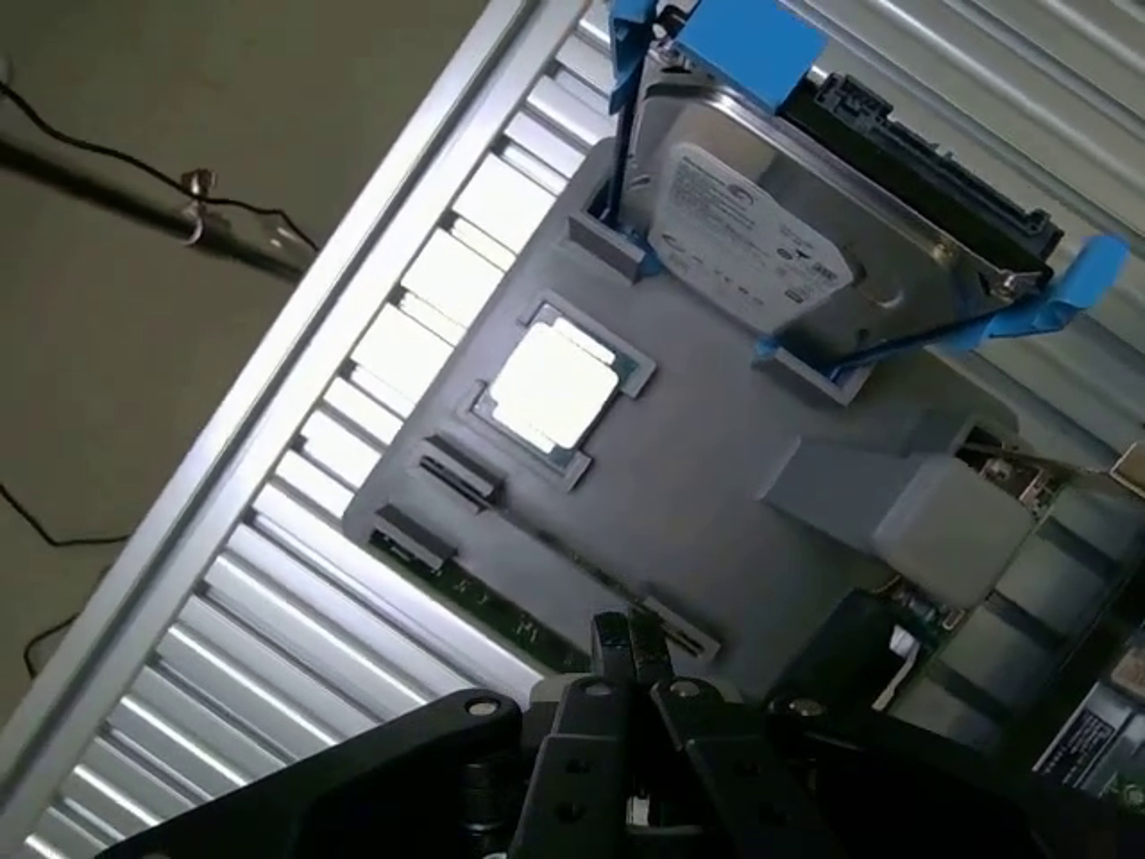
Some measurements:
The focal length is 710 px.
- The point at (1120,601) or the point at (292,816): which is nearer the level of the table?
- The point at (1120,601)
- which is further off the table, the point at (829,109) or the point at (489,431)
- The point at (829,109)
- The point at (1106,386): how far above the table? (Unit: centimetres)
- Approximately 0.0 cm
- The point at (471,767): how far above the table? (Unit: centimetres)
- Approximately 21.4 cm
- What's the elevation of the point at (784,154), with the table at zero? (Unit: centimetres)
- Approximately 15.2 cm
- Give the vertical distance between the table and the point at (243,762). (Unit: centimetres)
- Approximately 0.0 cm
